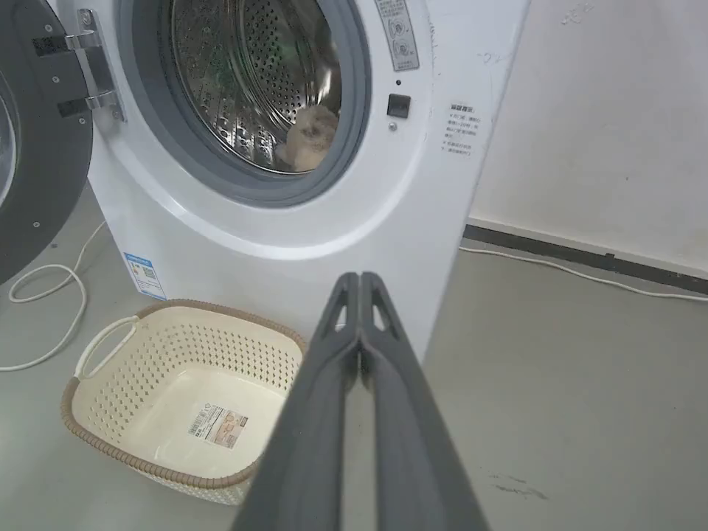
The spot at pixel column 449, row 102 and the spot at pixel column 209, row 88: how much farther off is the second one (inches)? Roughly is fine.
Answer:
Roughly 15 inches farther from the camera.
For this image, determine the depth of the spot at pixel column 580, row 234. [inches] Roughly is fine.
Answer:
Its depth is about 36 inches.
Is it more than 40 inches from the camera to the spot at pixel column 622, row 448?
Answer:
no
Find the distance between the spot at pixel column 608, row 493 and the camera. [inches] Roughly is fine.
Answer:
I'd say 21 inches.
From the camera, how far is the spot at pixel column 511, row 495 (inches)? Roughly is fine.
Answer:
About 21 inches.
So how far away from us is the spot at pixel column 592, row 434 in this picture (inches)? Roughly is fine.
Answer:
The camera is 24 inches from the spot at pixel column 592, row 434.
